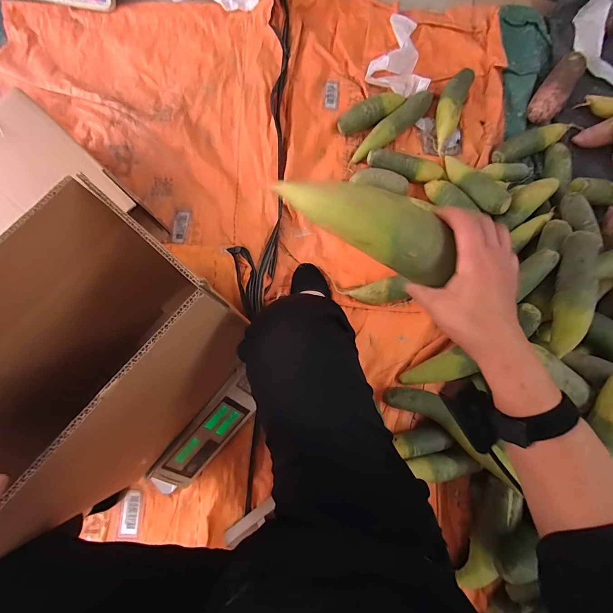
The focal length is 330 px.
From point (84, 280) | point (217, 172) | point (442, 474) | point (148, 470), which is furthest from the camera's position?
point (217, 172)

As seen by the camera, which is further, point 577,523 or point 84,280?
point 84,280

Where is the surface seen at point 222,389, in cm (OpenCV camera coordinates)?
(-16.3, 16.1, 63.0)

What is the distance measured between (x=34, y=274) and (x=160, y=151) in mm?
607

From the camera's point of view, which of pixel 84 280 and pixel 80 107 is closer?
pixel 84 280

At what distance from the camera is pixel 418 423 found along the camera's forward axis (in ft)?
2.40

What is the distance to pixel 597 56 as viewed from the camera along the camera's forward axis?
34.67 inches

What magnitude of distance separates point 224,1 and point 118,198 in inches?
29.30

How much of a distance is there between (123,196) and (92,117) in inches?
16.50

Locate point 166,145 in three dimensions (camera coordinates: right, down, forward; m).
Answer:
(-0.351, -0.403, 0.822)

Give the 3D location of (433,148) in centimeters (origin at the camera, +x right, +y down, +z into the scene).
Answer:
(34.0, -42.1, 87.5)

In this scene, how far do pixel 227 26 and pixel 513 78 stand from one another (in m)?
0.80

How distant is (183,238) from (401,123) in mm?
628

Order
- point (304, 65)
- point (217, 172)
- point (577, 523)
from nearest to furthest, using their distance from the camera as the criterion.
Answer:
1. point (577, 523)
2. point (217, 172)
3. point (304, 65)

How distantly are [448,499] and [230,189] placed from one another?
876 mm

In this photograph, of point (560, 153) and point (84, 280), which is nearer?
point (84, 280)

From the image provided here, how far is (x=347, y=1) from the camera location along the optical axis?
3.038ft

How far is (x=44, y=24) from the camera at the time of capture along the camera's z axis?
921 mm

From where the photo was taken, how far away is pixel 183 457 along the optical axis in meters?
0.65

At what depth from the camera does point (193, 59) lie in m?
0.90

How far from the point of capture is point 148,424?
433 mm

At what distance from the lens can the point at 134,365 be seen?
280 mm

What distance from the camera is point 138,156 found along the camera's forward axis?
850 millimetres
